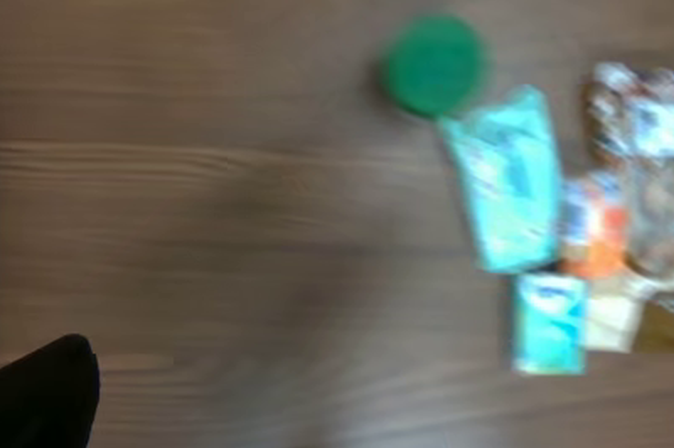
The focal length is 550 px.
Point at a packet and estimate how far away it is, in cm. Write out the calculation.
Position in the image: (502, 147)
Edges: (490, 106), (537, 265)
Apparent span = sqrt((537 - 490)**2 + (265 - 106)**2) = 166 px
Physical span ~ 12.7 cm
Distance = focal length * physical span / apparent span = 550 * 12.7 / 166 = 42.1 cm
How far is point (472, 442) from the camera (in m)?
0.436
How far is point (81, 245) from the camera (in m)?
0.421
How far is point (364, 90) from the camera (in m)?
0.430
